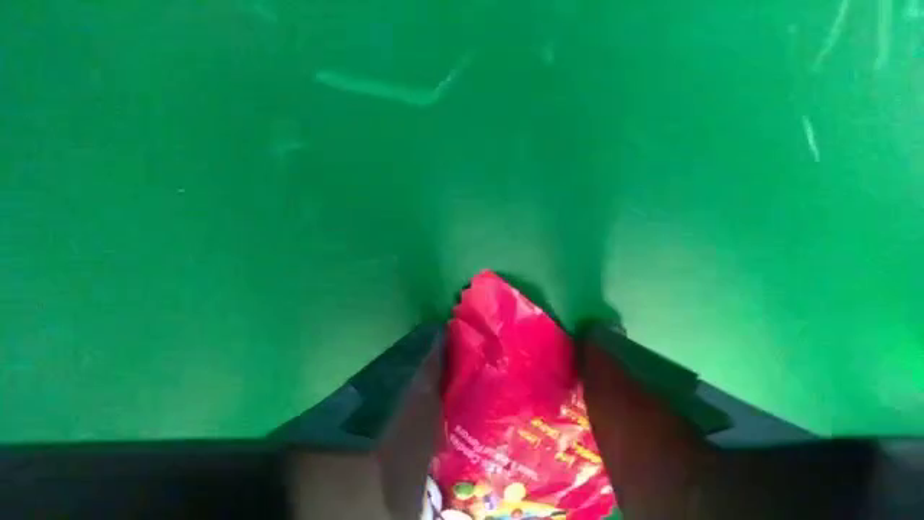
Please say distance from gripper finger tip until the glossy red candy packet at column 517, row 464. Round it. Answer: 3 centimeters
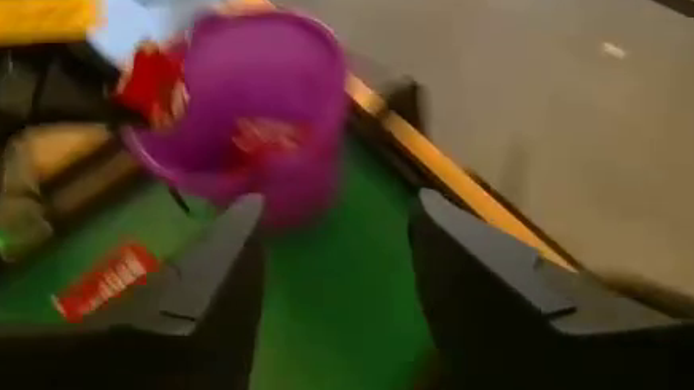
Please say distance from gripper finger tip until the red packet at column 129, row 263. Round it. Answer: 39 centimeters
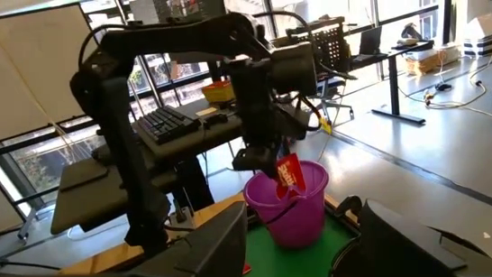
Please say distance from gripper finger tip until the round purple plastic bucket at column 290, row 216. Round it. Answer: 41 centimeters
